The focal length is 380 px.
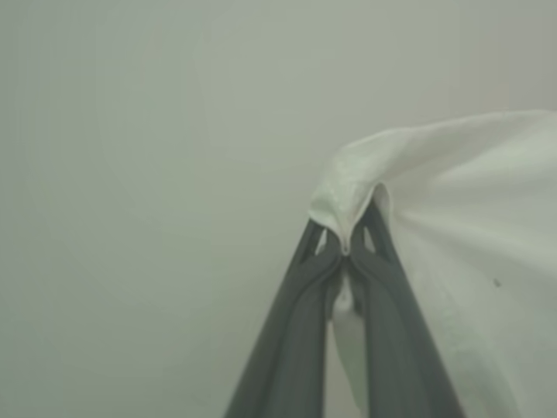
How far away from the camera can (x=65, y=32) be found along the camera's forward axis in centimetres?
33.9

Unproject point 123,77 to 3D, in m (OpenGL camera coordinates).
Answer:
(-0.133, 0.114, -0.349)

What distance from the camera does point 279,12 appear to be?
33.7 cm

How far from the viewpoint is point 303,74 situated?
1.170 ft

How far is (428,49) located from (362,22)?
73mm

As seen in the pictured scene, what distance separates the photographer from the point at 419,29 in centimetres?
34.0

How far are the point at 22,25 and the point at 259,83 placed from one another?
19.5 cm

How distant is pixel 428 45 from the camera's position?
345 millimetres

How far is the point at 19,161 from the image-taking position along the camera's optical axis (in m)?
0.364

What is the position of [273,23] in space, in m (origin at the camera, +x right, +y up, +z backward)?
(-0.006, 0.169, -0.340)

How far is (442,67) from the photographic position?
0.353 meters

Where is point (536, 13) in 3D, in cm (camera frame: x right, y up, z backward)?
(25.4, 19.6, -31.9)

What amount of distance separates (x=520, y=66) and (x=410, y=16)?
0.431ft

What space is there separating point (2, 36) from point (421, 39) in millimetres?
363

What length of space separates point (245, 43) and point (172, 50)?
0.209 ft

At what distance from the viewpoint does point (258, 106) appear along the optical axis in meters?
0.370

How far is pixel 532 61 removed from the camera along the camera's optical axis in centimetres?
33.9

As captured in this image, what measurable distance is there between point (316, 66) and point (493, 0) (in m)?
0.189
